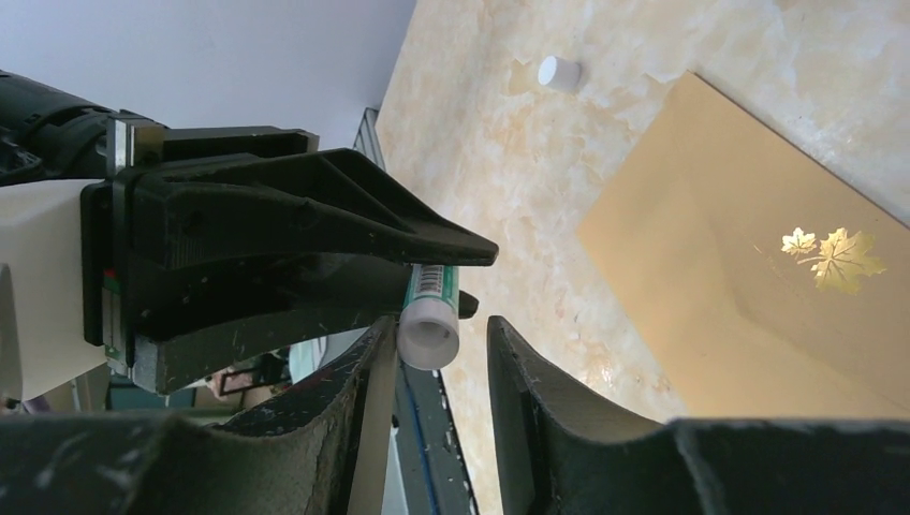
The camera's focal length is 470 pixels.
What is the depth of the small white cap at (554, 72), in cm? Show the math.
Actual size: about 2.8 cm
Edges: (539, 69), (579, 79)
Apparent size = sqrt((579 - 539)^2 + (79 - 69)^2) = 41 px
Distance from the camera = focal length * actual size / apparent size = 470 * 2.8 / 41 = 32.1 cm
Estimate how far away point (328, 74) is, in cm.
72.3
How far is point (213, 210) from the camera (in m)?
0.122
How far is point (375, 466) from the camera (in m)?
0.094
